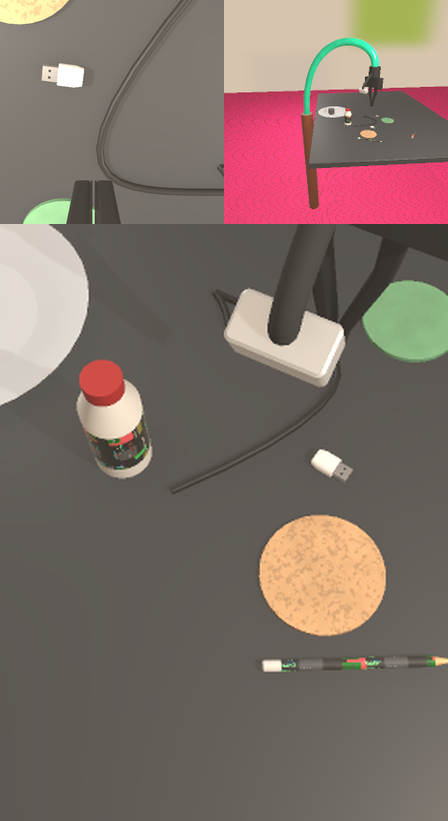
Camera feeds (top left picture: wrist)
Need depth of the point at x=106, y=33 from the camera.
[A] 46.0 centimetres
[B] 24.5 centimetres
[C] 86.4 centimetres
B

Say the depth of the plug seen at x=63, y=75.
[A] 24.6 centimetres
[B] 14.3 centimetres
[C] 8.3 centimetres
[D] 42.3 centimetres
A

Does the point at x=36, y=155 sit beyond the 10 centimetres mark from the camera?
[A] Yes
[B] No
A

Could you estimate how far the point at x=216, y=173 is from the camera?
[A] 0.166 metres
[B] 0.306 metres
B

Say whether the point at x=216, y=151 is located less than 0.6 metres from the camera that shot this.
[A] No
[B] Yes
B

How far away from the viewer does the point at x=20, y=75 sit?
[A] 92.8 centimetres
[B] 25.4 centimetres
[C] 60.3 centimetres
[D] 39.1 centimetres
B

